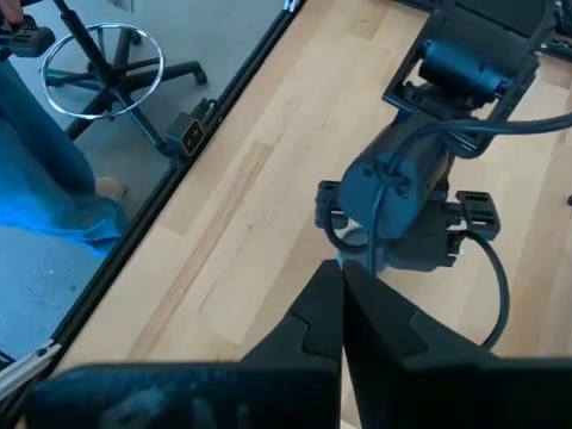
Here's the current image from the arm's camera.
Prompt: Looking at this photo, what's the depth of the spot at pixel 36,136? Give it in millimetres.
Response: Maybe 920mm.

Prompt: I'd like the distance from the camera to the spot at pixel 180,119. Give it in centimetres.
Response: Looks like 54.5cm.

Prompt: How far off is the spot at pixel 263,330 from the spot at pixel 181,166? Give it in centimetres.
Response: Best guess: 26.6cm.

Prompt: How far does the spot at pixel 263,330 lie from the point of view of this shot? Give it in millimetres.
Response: The spot at pixel 263,330 sits about 488mm away.

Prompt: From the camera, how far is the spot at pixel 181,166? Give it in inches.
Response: It's about 22.6in away.

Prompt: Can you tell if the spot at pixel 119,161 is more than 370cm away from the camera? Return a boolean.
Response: false

